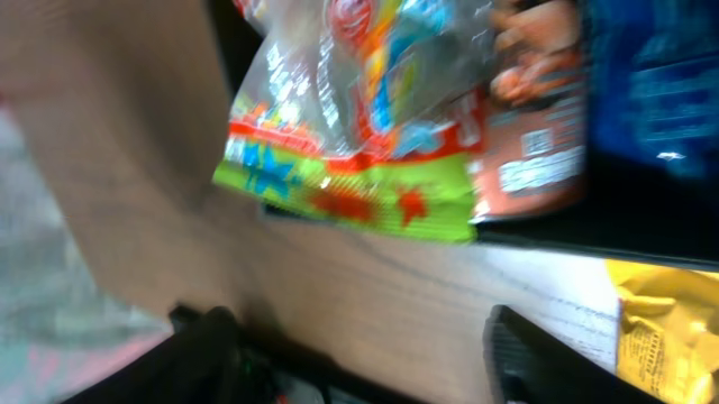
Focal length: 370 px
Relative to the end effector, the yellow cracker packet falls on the right.
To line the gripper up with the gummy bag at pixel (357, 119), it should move 0.0 centimetres right and 4.3 centimetres up.
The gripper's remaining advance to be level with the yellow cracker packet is 4.2 centimetres.
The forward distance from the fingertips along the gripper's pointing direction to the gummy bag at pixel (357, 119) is 6.3 centimetres.
